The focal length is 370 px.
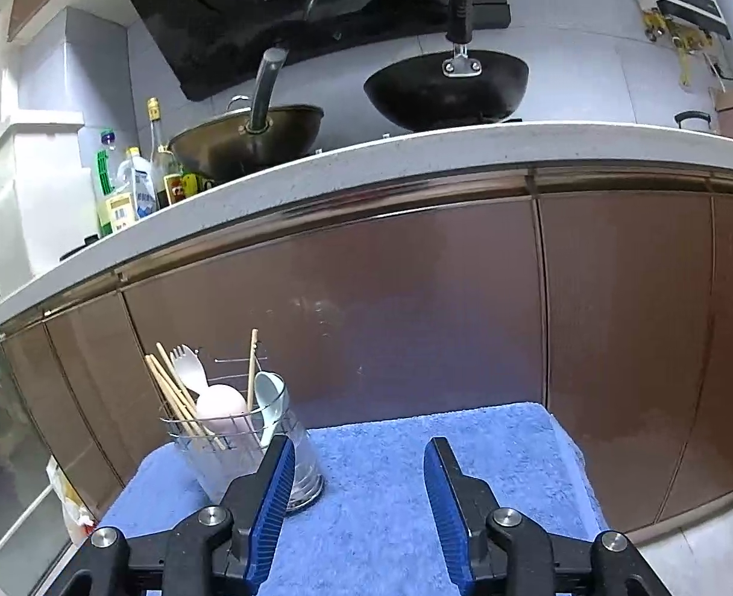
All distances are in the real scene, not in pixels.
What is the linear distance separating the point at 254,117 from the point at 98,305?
38.3 cm

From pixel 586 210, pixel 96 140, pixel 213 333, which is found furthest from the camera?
pixel 96 140

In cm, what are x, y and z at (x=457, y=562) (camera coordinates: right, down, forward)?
(2.1, 5.8, 6.6)

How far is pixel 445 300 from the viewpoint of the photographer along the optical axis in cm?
41.7

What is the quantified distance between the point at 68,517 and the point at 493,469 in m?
1.129

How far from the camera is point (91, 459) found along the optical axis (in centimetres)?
59.7

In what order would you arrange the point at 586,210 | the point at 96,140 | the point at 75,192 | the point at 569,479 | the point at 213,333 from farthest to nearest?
the point at 96,140, the point at 75,192, the point at 213,333, the point at 586,210, the point at 569,479

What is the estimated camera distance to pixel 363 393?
46.4 centimetres

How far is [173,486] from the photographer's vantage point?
0.403 m

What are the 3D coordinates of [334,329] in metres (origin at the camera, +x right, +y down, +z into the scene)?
(-0.038, 0.037, 0.442)

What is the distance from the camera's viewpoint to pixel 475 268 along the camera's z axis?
1.321ft

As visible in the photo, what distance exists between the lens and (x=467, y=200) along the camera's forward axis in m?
0.382

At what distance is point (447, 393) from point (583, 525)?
9.52 inches

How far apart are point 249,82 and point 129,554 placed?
1.095 metres

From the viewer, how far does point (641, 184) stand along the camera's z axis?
13.60 inches

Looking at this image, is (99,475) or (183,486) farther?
(99,475)

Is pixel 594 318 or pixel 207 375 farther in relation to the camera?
pixel 207 375

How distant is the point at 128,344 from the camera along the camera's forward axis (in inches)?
19.29

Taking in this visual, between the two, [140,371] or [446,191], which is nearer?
[446,191]

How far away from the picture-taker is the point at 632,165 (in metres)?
0.340

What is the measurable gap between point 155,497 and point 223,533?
0.452 metres

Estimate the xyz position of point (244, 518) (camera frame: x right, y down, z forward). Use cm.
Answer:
(-2.8, 4.9, 7.1)

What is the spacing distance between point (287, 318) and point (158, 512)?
0.992 ft
